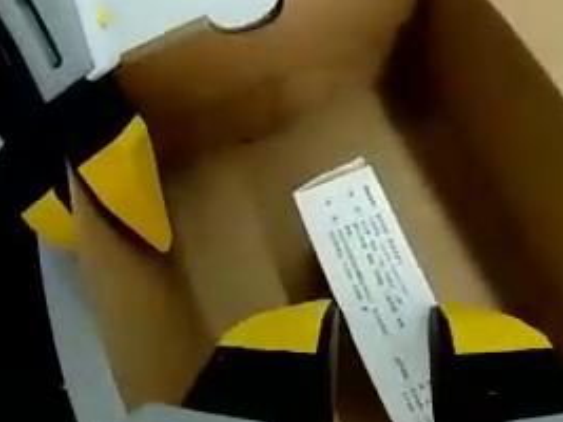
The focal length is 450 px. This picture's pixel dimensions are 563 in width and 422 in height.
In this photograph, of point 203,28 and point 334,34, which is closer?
point 203,28

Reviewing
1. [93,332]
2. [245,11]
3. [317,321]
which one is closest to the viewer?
[317,321]

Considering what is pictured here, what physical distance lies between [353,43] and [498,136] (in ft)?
0.240

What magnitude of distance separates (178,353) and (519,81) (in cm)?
15.8

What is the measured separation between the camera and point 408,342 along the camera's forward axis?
13.1 centimetres

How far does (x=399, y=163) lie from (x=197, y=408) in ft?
0.536

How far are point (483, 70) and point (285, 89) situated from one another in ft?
0.284

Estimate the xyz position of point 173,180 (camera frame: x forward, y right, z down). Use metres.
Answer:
(0.225, -0.055, -0.014)

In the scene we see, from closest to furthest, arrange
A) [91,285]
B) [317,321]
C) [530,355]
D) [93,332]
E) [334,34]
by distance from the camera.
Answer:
[530,355] < [317,321] < [91,285] < [334,34] < [93,332]

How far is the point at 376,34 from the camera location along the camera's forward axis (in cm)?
17.8

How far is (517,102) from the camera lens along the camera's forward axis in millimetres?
136

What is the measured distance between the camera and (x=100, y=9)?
0.410ft

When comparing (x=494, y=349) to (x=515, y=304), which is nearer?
(x=494, y=349)

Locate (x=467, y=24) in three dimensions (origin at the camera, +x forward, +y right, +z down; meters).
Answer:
(0.144, 0.068, -0.068)

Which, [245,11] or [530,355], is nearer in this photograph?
[530,355]

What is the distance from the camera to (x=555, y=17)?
126 millimetres

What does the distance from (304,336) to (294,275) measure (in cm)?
10.5

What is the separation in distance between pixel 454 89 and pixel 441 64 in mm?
13

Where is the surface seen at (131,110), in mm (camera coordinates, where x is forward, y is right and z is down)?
(157, -57, -35)

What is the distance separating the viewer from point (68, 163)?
0.456 ft

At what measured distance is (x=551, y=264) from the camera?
15.8cm

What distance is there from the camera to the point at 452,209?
0.195 meters

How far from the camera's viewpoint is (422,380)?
127mm
